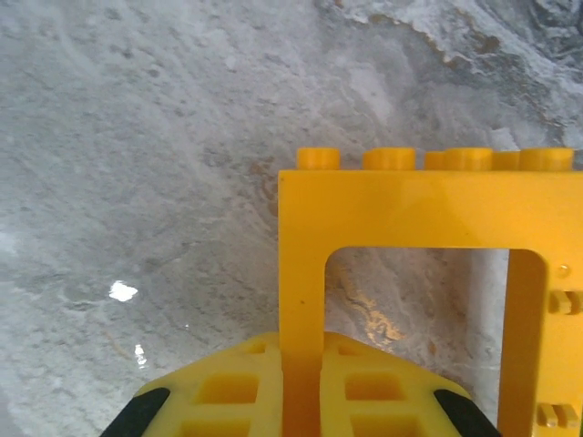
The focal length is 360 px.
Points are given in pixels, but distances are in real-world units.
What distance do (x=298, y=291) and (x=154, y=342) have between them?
0.06 meters

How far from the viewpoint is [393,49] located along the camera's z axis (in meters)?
0.10

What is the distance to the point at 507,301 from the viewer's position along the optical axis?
82 millimetres

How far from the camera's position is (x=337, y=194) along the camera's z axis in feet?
0.23

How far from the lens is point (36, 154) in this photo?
97mm

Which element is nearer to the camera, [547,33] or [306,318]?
[306,318]

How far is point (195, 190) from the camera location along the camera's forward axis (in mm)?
102

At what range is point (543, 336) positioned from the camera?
0.07m

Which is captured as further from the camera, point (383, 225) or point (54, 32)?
point (54, 32)

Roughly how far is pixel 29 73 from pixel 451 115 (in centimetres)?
11.7

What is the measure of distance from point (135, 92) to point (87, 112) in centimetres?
1.4

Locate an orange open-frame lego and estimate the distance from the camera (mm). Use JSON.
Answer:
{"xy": [410, 219], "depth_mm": 70}

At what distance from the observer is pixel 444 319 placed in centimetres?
11.3

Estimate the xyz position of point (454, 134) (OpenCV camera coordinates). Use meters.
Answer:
(0.047, -0.025, 0.105)

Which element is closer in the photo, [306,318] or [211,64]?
[306,318]

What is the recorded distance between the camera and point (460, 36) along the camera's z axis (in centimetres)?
10.1

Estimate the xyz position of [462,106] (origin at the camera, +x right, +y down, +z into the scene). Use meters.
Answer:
(0.049, -0.033, 0.104)

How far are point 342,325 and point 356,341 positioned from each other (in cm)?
2.9
